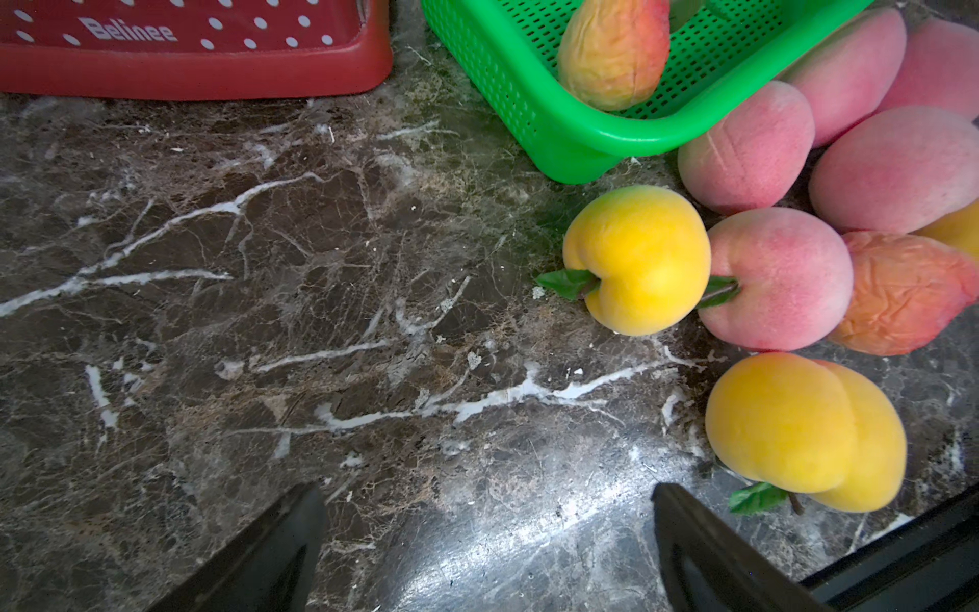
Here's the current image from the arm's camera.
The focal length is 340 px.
Along the gripper's pointing direction, the pink fuzzy peach located at column 783, row 253 lies ahead of the fingertips by 11 cm.
To face the pink fuzzy peach located at column 783, row 253 head-on, the hand should translate 16 cm to the right and 3 cm up.
The picture puts the glossy green perforated basket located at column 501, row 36 at a depth of 16 cm.
